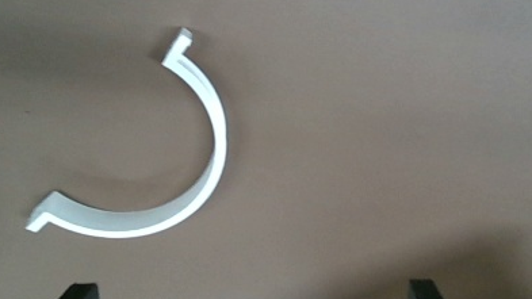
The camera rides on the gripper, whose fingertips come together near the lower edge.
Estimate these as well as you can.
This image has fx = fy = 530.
the white C-shaped clip seen at (x=58, y=210) approach-axis distance ahead of gripper (centimeters) = 23
end effector lateral offset to the white C-shaped clip seen at (x=58, y=210) (centimeters) = left 17
